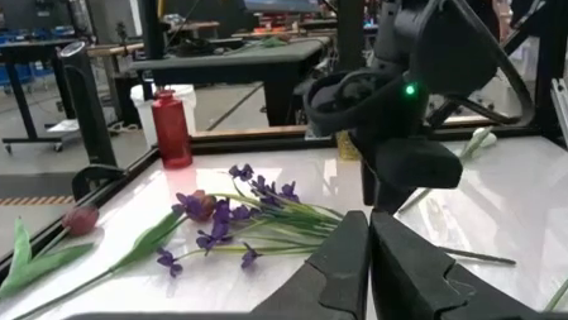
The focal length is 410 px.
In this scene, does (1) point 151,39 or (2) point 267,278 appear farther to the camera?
(1) point 151,39

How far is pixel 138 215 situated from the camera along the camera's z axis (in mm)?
575

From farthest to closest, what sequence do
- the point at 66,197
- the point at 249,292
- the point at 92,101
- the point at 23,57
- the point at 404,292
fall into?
the point at 23,57 → the point at 66,197 → the point at 92,101 → the point at 249,292 → the point at 404,292

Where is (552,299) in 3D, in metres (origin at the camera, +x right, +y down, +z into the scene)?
(0.229, 0.120, 0.325)

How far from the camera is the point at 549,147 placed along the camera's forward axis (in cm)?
64.0

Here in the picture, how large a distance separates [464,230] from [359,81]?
0.744 feet

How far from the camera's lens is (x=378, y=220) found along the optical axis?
0.315 feet

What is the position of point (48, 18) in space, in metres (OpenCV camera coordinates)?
(-2.059, -1.252, 3.833)

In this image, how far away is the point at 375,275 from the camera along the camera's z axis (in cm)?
9.0

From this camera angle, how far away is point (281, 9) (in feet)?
3.848

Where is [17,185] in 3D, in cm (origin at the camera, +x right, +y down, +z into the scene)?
(-195.2, 18.6, 324.1)

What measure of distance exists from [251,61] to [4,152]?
3.973 m

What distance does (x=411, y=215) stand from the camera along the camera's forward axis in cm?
48.7

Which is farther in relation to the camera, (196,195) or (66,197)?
(66,197)

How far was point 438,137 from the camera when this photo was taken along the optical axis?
0.731 meters

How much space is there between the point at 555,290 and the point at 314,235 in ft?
0.808

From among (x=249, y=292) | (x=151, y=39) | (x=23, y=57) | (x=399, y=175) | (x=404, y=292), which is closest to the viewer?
(x=404, y=292)

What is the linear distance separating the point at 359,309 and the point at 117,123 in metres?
4.676

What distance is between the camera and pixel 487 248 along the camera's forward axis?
40.5cm

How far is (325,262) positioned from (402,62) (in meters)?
0.283

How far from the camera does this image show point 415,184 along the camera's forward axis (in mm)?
297

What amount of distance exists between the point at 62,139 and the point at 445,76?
4.323 m
